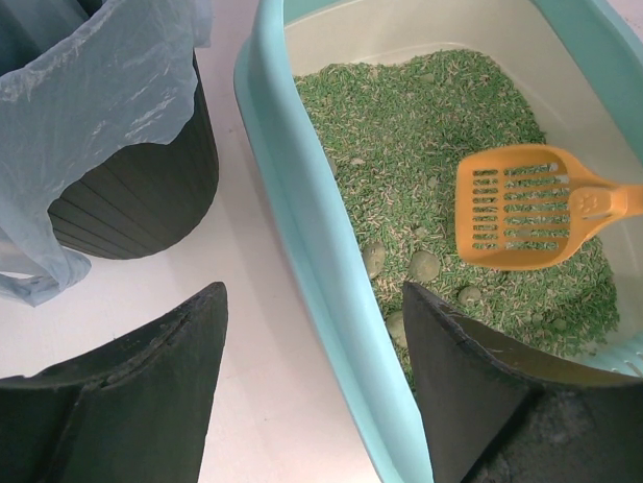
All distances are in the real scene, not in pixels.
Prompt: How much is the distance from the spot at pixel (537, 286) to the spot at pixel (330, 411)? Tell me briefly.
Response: Approximately 238 mm.

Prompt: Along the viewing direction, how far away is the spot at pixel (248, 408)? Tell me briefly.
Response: Approximately 370 mm.

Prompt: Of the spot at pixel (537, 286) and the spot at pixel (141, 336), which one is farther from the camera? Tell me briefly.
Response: The spot at pixel (537, 286) lies farther out.

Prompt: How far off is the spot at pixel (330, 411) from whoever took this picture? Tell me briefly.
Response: Maybe 373 mm.

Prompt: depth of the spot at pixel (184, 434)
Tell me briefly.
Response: It's about 103 mm away.

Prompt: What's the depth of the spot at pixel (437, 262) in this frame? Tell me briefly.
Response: 399 mm from the camera.

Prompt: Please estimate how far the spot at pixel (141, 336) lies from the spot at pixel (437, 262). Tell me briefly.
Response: The distance is about 342 mm.

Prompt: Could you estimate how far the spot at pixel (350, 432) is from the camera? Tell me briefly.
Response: About 369 mm.

